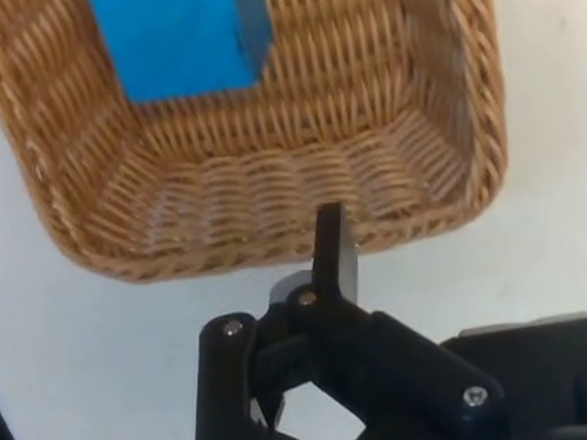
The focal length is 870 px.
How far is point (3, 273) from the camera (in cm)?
46.7
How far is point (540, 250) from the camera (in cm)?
45.2
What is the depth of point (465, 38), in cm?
31.8
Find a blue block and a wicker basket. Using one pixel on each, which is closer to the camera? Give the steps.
Blue block: at (182, 22), depth ≈ 30.6 cm
Wicker basket: at (374, 113), depth ≈ 38.7 cm
Comparison: 30.6 < 38.7
Answer: blue block
